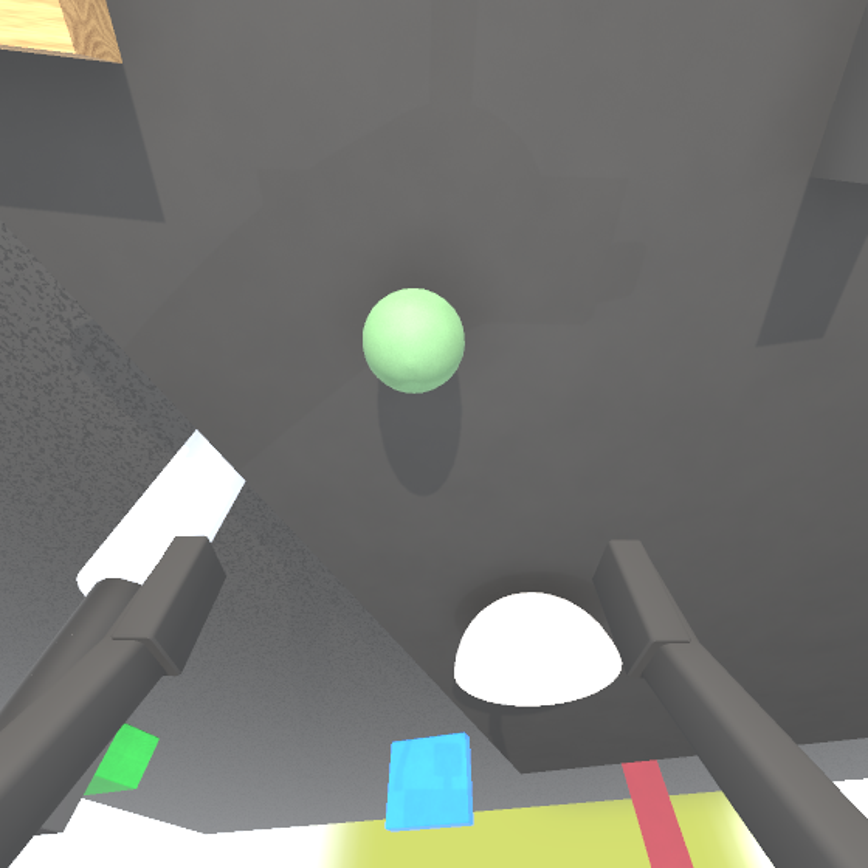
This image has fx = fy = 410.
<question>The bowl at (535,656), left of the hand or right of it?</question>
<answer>right</answer>
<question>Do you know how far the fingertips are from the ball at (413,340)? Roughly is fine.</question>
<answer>116mm</answer>
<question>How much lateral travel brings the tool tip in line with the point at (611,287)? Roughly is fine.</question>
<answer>110mm right</answer>
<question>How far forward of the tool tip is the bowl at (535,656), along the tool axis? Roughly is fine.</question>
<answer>148mm</answer>
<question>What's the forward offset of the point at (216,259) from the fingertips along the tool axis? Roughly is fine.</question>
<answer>171mm</answer>
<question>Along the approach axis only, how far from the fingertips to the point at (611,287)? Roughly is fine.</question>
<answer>167mm</answer>
